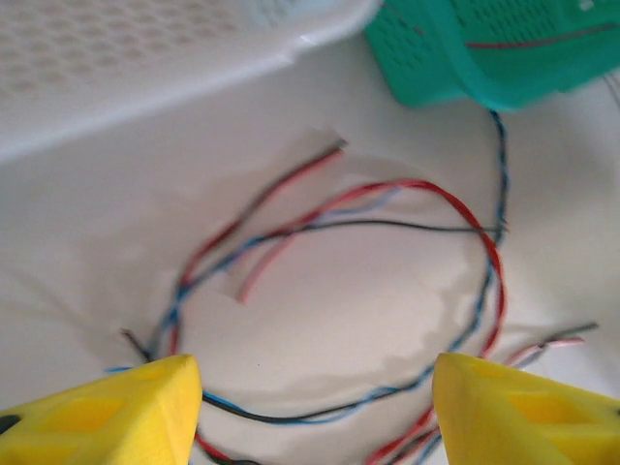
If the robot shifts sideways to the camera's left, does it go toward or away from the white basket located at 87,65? Toward.
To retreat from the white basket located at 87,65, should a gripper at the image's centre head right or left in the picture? Right.
